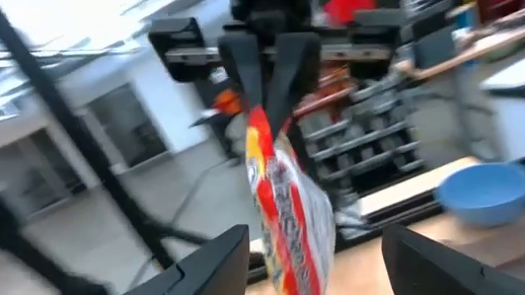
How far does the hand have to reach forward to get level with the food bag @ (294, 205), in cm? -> 7.0 cm.
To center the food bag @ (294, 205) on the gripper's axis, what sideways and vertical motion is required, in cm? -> 0.4 cm left, 2.1 cm down.
